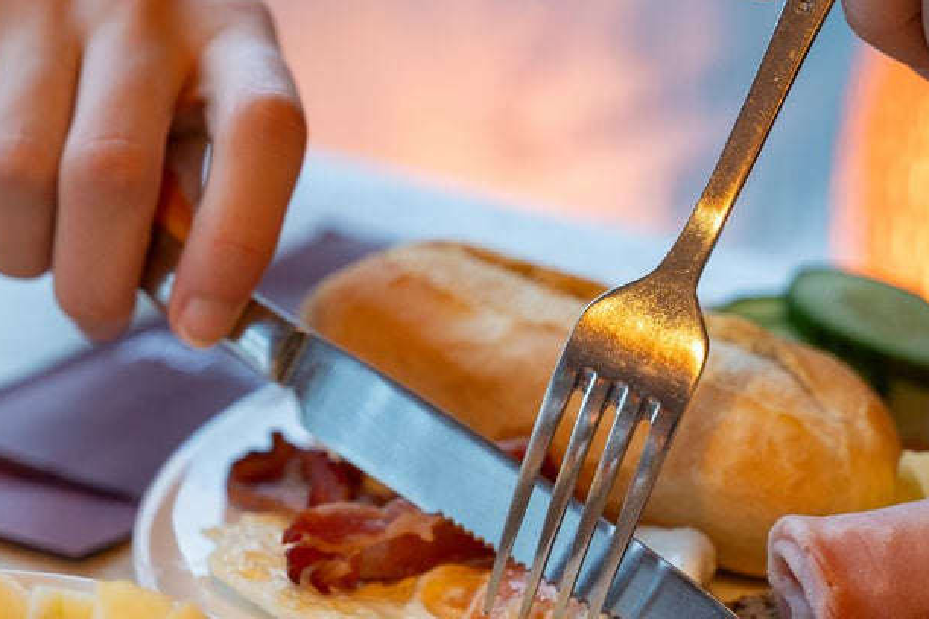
farther item, the metal fork located at x=649, y=332 vs the folded napkin located at x=72, y=434 - the folded napkin
the metal knife located at x=428, y=452 observed depth - 53 centimeters
the crusty bun located at x=727, y=425 z distance from camera - 56 centimeters
the spot at pixel x=537, y=607 distance from lens - 52 centimeters
d(the spot at pixel x=234, y=190, the folded napkin located at x=72, y=434) - 12 centimeters
camera-to-spot at pixel x=234, y=190 distance - 55 centimeters
the spot at pixel x=829, y=469 depth estimate - 55 centimeters
depth of the spot at pixel x=213, y=309 - 55 centimeters
